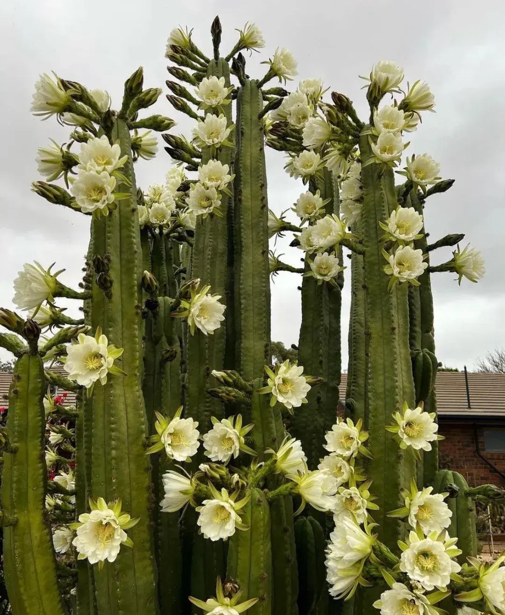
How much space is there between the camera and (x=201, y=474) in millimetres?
1791

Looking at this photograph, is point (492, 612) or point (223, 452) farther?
point (223, 452)

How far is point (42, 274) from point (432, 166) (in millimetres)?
1927

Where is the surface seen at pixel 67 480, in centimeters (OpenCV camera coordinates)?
(-118, 110, 305)

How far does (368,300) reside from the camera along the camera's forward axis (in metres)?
2.22

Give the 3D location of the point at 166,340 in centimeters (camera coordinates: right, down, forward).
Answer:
(-45, 18, 253)

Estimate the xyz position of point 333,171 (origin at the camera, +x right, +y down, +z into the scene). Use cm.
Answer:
(43, -73, 255)

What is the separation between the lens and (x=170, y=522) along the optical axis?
7.02 ft

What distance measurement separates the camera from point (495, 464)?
11.8m

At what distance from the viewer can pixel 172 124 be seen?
227 centimetres

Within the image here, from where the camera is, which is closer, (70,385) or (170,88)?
(70,385)

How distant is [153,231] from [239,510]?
188cm

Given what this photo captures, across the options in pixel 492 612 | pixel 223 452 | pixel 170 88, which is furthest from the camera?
pixel 170 88

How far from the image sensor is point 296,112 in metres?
2.88

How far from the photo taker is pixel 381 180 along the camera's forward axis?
7.53 feet

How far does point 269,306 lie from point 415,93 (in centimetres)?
129

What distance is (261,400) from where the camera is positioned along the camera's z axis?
2.06 metres

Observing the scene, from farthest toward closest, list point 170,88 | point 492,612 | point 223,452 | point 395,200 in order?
point 170,88 > point 395,200 > point 223,452 > point 492,612

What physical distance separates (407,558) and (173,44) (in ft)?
9.48

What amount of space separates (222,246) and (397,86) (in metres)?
1.18

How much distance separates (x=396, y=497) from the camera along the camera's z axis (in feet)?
6.42

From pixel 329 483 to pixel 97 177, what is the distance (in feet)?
4.89
